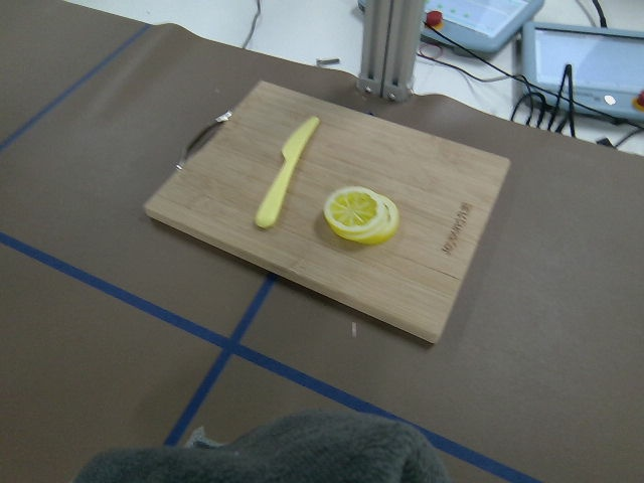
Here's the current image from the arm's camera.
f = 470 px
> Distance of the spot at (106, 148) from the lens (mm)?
563
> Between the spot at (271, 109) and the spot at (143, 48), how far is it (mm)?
253
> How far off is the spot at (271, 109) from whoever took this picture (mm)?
575
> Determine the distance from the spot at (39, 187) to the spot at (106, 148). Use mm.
86
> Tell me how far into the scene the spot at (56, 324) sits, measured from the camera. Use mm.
431
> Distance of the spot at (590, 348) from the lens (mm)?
407
